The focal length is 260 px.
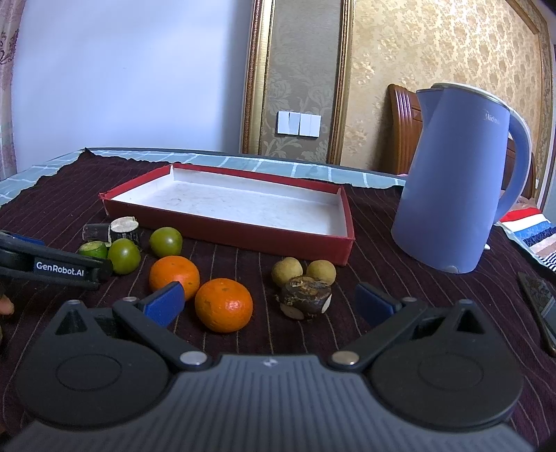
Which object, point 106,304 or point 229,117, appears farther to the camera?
point 229,117

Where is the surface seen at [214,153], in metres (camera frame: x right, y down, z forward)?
(-0.161, -0.195, 0.735)

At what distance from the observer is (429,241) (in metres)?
0.276

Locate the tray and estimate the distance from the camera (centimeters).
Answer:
(226, 229), 27.3 centimeters

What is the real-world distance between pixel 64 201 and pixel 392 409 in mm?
511

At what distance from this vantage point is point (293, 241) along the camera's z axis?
0.863 ft

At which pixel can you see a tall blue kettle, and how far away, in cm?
(459, 181), 23.7 cm

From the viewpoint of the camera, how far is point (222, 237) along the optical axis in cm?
27.9

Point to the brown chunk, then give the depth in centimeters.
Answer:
(306, 296), 19.3 centimeters

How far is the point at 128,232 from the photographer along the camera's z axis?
9.52 inches

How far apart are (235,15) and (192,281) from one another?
1088mm

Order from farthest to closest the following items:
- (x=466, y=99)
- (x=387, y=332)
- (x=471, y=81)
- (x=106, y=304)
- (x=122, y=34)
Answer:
(x=471, y=81), (x=122, y=34), (x=466, y=99), (x=106, y=304), (x=387, y=332)

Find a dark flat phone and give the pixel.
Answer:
(539, 306)

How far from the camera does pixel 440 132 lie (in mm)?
246

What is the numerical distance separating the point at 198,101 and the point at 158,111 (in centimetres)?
17.8

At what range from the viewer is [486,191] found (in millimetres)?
223

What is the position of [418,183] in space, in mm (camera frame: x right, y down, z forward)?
(190, -47, 289)

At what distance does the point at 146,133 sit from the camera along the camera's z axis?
98.0 cm

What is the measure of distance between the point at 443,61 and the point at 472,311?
5.023 feet

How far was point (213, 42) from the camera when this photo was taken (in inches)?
33.93

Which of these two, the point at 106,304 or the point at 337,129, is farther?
the point at 337,129
